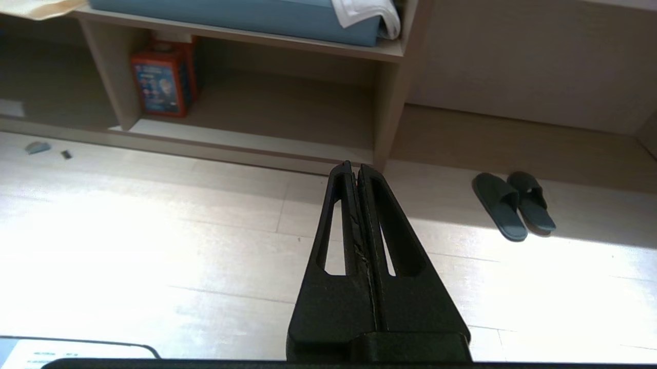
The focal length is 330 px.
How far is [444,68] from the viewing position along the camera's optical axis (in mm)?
1336

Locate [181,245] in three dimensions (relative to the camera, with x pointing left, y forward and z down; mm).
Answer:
(384, 850, 154)

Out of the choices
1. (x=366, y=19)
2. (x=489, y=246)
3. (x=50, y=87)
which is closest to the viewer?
(x=366, y=19)

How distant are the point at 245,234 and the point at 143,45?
680mm

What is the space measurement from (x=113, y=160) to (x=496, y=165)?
4.295 feet

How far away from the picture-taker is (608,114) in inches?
55.25

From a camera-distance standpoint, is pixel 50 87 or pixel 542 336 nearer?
pixel 542 336

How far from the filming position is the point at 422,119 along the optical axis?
1.38 m

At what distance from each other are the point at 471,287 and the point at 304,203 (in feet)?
1.68

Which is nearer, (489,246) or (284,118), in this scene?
(489,246)

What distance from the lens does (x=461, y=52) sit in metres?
1.28

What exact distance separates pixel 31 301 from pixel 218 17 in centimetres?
76.1

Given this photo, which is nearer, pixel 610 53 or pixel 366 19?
pixel 366 19

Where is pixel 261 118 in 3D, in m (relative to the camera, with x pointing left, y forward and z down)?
(0.241, 1.146, -0.233)

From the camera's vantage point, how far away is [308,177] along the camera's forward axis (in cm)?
107.8

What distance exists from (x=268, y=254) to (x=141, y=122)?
62.6 cm

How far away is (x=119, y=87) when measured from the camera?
0.95 metres

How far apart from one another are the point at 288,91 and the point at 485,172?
785mm

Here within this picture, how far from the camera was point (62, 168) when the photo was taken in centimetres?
98.5

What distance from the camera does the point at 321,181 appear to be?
41.88 inches

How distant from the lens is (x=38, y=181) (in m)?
0.94

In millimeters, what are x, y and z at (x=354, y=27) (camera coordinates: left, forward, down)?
(-56, 783, -375)

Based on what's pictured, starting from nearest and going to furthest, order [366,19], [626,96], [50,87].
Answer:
[366,19]
[50,87]
[626,96]
